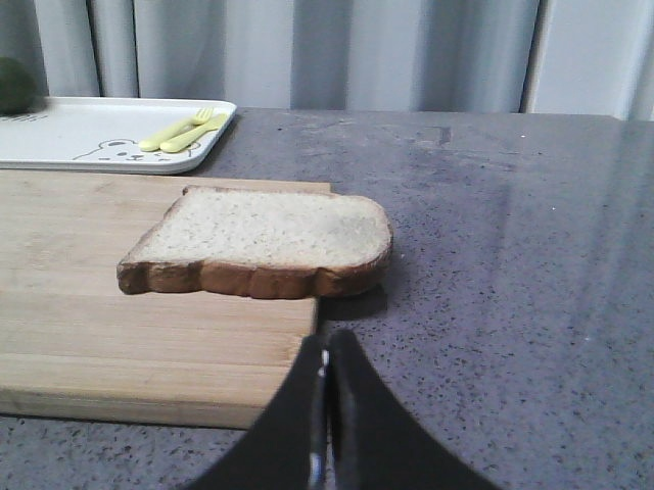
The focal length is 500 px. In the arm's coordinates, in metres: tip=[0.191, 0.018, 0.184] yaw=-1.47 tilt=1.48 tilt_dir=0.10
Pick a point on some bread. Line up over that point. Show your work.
Bread: at (264, 244)
Where the gripper would land: below the image
Gap right in the image ≈ -0.038 m
Gap up in the image ≈ 0.155 m
Image right, in the arm's axes = (cos(yaw), sin(yaw)) = (cos(-1.47), sin(-1.47)) = (0.101, -0.995)
Image up, in the arm's axes = (-sin(yaw), cos(yaw)) = (0.995, 0.101)
Move = gap right * image right + gap up * image up = -0.038 * (0.101, -0.995) + 0.155 * (0.995, 0.101) = (0.150, 0.053) m
Goal = tip + move = (0.191, 0.018) + (0.150, 0.053) = (0.341, 0.071) m
Distance to move = sqrt(0.150^2 + 0.053^2) = 0.159 m
Already lined up (within 0.02 m)? 0.159 >= 0.02, so no
